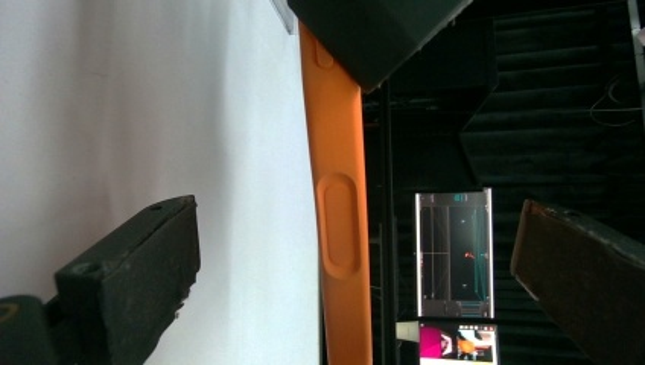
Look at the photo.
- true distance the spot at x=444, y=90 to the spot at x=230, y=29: 1132 millimetres
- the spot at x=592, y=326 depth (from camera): 69 millimetres
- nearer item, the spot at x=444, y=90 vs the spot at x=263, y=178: The spot at x=263, y=178
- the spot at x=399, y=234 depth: 1466 millimetres
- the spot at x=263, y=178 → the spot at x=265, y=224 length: 37 millimetres
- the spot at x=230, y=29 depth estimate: 218 millimetres
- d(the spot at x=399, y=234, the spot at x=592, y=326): 1440 millimetres
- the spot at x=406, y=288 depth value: 1430 millimetres
